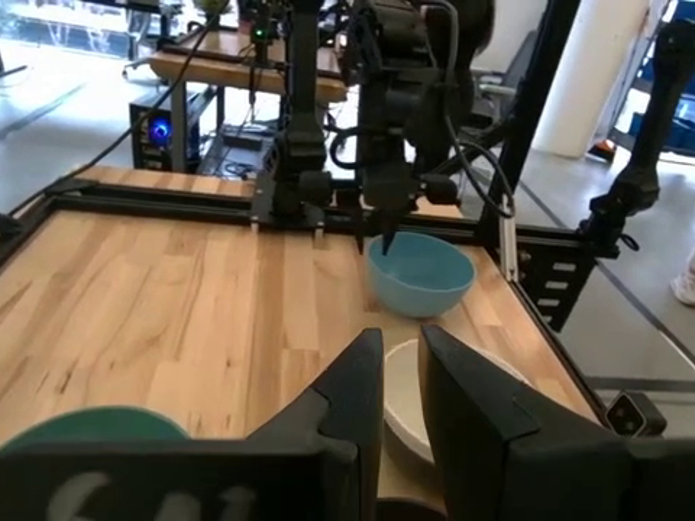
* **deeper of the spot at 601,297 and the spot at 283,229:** spot at 601,297
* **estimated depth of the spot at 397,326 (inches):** 24.8
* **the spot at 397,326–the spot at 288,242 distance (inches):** 9.7
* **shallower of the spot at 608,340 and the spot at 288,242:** spot at 288,242
